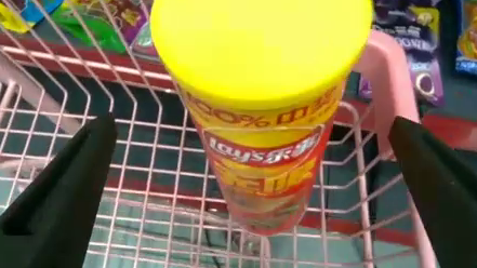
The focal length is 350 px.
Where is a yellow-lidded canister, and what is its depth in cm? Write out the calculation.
Location: (262, 16)
Edges: (154, 40), (337, 106)
Span in pixels = sqrt((337 - 154)^2 + (106 - 40)^2) = 195 px
True span: about 6.7 cm
Depth = focal length * true span / span in pixels = 350 * 6.7 / 195 = 12.0 cm
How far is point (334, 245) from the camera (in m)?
0.868
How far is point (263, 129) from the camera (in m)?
0.119
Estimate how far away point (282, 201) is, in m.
0.193
